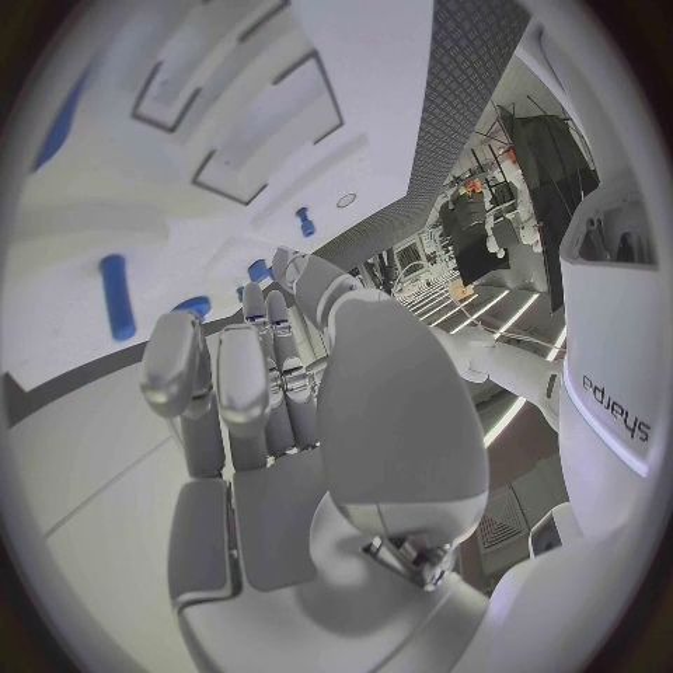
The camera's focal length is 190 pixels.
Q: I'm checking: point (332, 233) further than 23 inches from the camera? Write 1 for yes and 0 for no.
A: 0
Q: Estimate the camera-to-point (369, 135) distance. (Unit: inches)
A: 4.2 inches
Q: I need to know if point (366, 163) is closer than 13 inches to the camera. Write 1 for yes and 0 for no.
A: 1
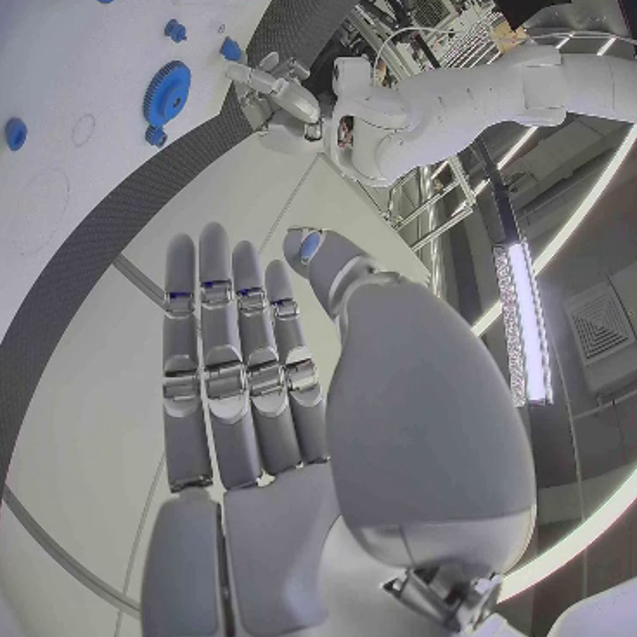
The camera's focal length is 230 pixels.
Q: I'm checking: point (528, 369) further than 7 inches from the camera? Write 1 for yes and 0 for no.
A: 1
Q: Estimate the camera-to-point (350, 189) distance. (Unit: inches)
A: 46.1 inches
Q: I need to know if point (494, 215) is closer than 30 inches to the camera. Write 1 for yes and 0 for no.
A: 0
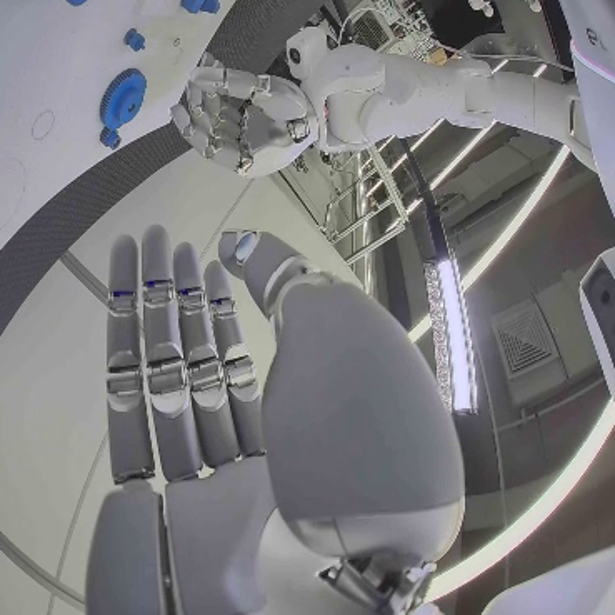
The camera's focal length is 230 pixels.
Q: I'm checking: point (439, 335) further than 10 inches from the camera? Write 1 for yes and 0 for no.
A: 1
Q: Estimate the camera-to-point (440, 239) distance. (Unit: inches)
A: 24.2 inches
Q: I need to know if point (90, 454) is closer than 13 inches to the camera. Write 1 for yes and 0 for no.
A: 0
